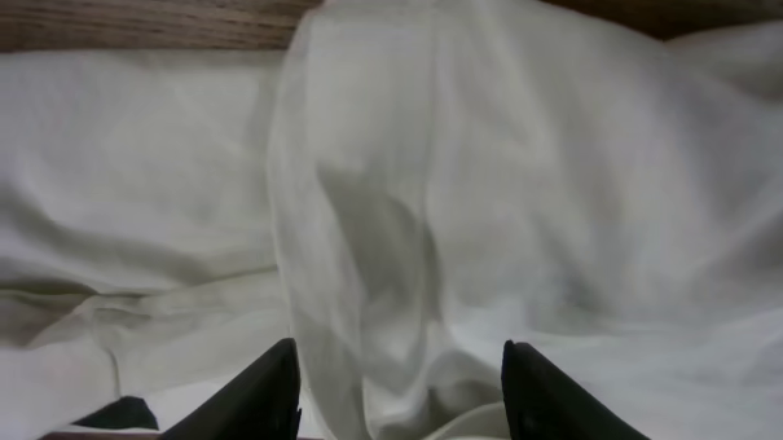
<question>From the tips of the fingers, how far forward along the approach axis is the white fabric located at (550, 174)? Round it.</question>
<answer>Around 2 centimetres</answer>
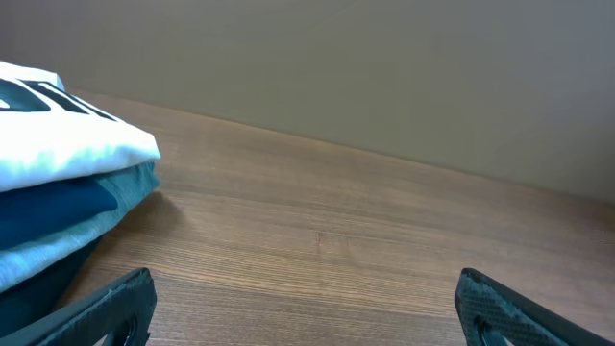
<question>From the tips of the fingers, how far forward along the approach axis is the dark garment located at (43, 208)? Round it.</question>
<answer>Around 11 centimetres</answer>
